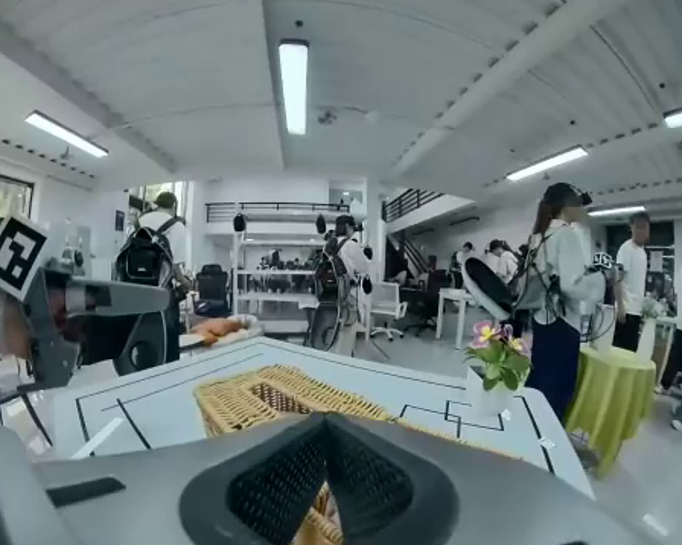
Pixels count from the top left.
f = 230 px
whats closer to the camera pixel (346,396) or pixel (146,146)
Pixel (346,396)
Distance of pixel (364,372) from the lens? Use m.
Around 0.51 m
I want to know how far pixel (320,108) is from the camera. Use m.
Around 2.53 m
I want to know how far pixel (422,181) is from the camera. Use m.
Around 4.26 m
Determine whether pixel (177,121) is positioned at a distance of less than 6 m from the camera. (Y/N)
Y
